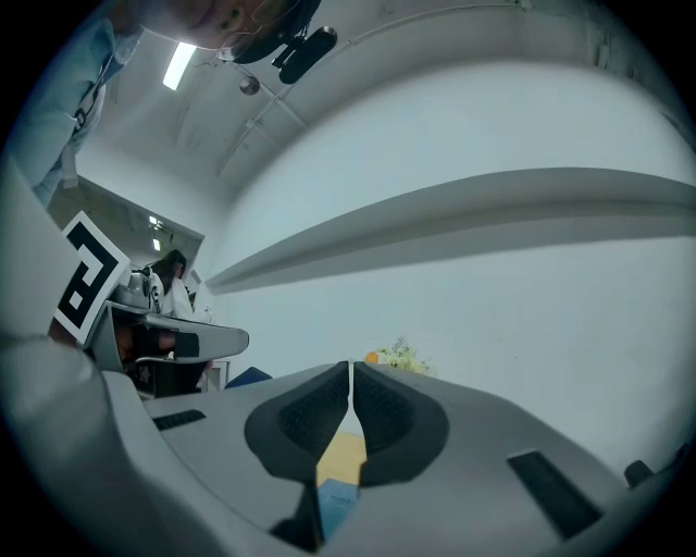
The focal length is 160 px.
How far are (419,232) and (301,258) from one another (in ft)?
2.27

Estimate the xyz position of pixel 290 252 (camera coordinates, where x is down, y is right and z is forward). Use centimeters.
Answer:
(-15.8, -35.0, 95.5)

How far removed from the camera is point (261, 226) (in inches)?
42.18

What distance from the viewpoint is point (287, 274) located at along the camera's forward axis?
1.02 m

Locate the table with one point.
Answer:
(342, 458)

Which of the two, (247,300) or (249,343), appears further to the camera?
(247,300)

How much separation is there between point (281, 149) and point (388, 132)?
1753 millimetres

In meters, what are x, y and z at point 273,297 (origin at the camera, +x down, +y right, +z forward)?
(0.123, -0.502, 1.036)

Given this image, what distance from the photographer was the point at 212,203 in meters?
2.00

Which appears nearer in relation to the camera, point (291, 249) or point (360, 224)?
point (360, 224)

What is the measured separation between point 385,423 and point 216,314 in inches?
88.05

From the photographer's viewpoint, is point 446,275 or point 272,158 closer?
point 446,275

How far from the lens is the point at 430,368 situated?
1.504ft

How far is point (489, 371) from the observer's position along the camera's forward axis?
0.36m

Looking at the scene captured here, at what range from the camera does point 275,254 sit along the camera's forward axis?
0.98 m

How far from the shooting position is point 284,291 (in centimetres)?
99.0

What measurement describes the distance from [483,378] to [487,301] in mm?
234

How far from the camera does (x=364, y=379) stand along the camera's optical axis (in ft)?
0.29
